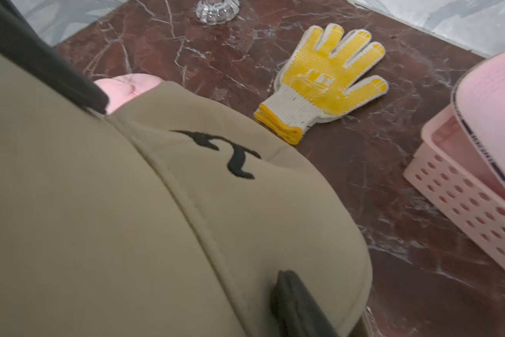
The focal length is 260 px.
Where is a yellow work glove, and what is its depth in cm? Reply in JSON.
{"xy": [318, 93], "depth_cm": 39.0}
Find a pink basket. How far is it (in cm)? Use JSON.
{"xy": [448, 171], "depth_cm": 25.8}
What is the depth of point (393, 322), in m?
0.258
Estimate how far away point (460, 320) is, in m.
0.251
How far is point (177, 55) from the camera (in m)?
0.509
